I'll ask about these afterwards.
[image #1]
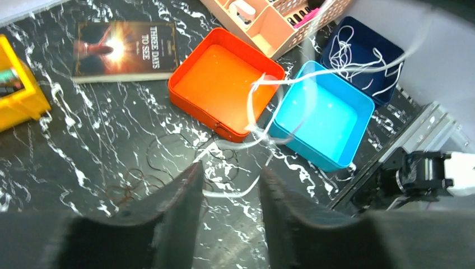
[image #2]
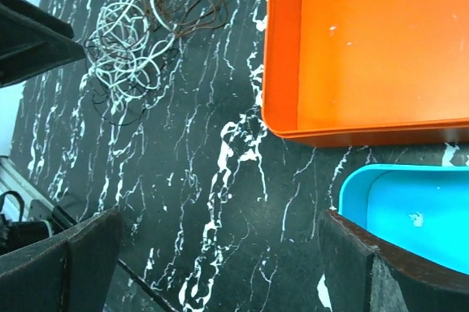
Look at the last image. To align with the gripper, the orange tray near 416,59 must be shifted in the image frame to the left.
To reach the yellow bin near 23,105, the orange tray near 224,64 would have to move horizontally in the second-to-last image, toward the left.
